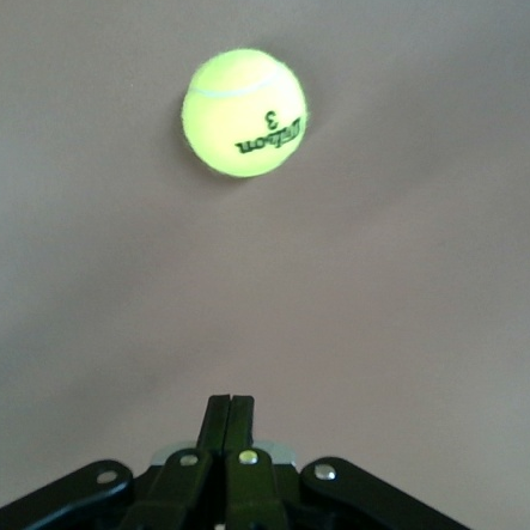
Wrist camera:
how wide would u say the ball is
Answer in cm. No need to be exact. 7 centimetres
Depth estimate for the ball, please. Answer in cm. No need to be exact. 23 centimetres
